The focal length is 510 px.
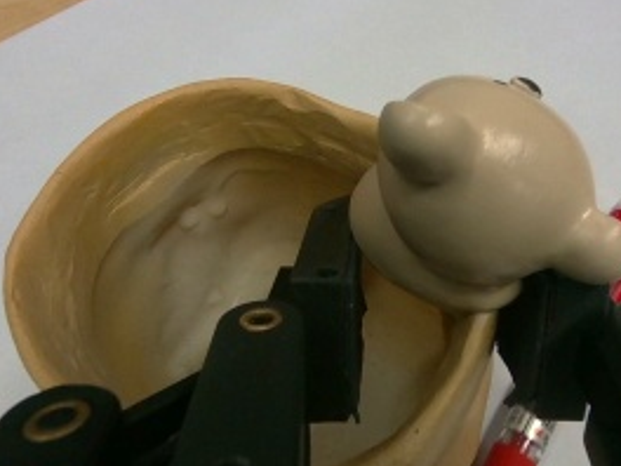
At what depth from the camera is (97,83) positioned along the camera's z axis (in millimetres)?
238

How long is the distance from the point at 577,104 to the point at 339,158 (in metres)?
0.15

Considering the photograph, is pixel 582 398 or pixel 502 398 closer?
pixel 582 398

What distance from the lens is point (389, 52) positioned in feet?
0.74

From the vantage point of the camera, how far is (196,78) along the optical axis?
0.23 m

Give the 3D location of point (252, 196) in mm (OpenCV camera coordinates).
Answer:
(-11, -7, 105)

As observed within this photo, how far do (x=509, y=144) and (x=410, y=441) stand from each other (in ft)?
0.15

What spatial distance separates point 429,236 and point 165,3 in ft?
0.81

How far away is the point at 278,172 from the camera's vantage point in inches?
3.99

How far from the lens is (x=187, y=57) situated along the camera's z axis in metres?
0.24

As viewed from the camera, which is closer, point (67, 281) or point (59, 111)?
point (67, 281)

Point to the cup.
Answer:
(151, 281)

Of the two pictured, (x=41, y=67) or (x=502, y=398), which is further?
(x=41, y=67)

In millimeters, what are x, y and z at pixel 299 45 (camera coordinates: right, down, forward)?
(-4, -86, 235)

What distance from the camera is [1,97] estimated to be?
241mm

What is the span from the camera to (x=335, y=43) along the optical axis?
0.762 feet

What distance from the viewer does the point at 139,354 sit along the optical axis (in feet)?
0.38

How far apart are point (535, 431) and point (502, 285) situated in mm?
75
